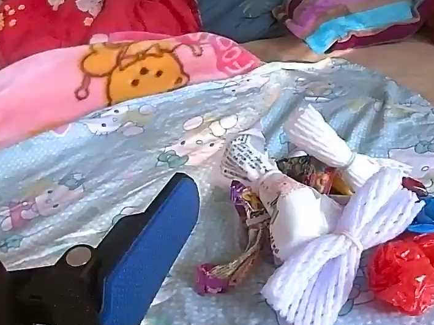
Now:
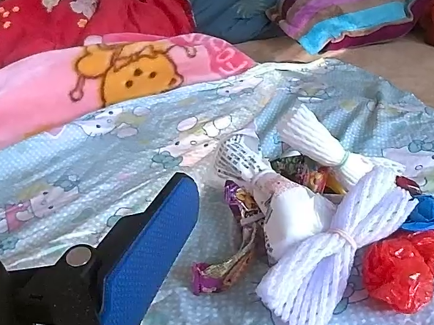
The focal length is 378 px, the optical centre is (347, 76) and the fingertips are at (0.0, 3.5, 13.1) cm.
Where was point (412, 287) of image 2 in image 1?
[418, 290]
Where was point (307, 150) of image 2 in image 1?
[313, 151]
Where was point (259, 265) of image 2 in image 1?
[265, 266]
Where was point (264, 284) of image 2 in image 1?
[269, 285]
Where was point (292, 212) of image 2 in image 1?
[299, 213]
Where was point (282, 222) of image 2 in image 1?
[288, 223]
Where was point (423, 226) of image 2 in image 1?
[429, 228]
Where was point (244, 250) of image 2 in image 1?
[250, 250]
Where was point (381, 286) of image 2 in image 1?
[387, 288]
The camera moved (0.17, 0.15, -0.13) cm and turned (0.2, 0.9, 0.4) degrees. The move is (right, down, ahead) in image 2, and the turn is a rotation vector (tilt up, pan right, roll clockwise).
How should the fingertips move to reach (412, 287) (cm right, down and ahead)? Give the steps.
Match in image 1: (418, 290)
Lens distortion: too large to triangulate
Estimated depth ≈ 24.7 cm
Right of the camera ≈ 4.9 cm
Down from the camera ≈ 15.8 cm
Offset = (right, down, depth) - fingertips = (4.9, 15.8, 24.7) - (0.0, 3.5, 13.1) = (4.9, 12.3, 11.6) cm
Would closing now pinch that exact spot? no
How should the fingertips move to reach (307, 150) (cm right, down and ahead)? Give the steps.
Match in image 1: (313, 151)
Lens distortion: small
With the camera's turn undone = (313, 151) rotated by (-0.2, -0.9, -0.4) degrees = (308, 153)
Parallax in y = 153 - 150 = 3 px, too small to triangulate
Estimated depth ≈ 35.2 cm
Right of the camera ≈ -3.8 cm
Down from the camera ≈ 7.1 cm
Offset = (right, down, depth) - fingertips = (-3.8, 7.1, 35.2) - (0.0, 3.5, 13.1) = (-3.8, 3.6, 22.1) cm
Would closing now pinch that exact spot? no
